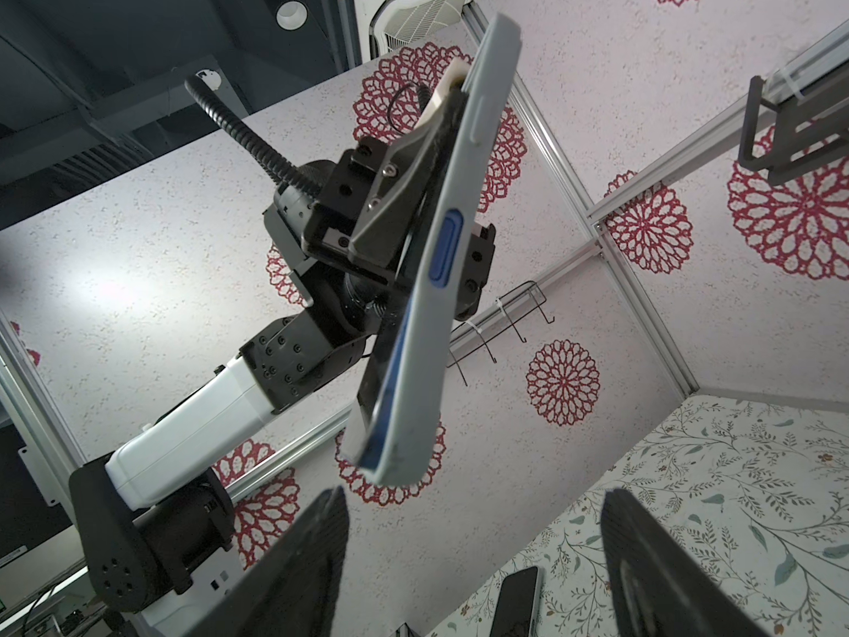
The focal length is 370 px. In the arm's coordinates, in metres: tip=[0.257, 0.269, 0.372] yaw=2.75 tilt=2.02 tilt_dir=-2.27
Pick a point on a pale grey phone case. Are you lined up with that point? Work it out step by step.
Pale grey phone case: pixel (454, 252)
Spot straight below the gripper: below the picture
Gap right in the picture ≈ 0.028 m
Gap up in the picture ≈ -0.005 m, ignoring height (the point only appears above the landing spot because of the viewpoint)
Picture right, in the arm's axes = (cos(yaw), sin(yaw)) = (cos(2.75), sin(2.75)) = (-0.924, 0.382)
Picture up, in the arm's axes = (-sin(yaw), cos(yaw)) = (-0.382, -0.924)
Move = gap right × picture right + gap up × picture up = 0.028 × (-0.924, 0.382) + (-0.005) × (-0.382, -0.924) = (-0.024, 0.015) m
Target = tip + move = (0.257, 0.269) + (-0.024, 0.015) = (0.233, 0.284) m
Length of the move = √((-0.024)² + 0.015²) = 0.028 m
Lined up (within 0.02 m)? 0.028 ≥ 0.02, so no
